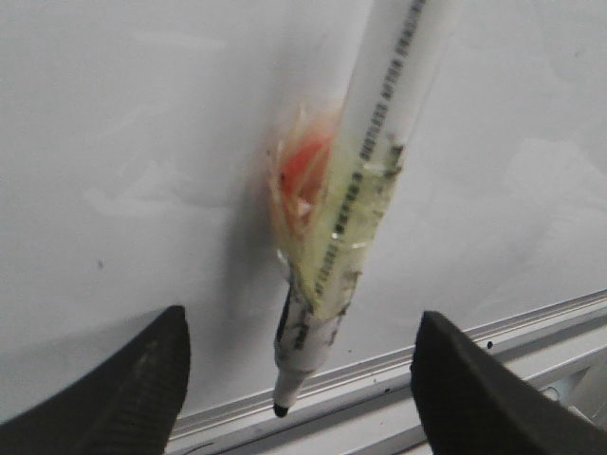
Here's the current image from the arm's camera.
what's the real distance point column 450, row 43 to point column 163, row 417 10.4 centimeters
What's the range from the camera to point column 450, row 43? 11.1 centimeters
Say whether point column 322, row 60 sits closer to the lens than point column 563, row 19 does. Yes
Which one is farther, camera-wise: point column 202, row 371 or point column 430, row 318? Point column 202, row 371
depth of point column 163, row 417 9.5 centimeters
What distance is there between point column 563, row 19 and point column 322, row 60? 7.5 centimeters
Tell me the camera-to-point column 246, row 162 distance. 10.0 centimeters
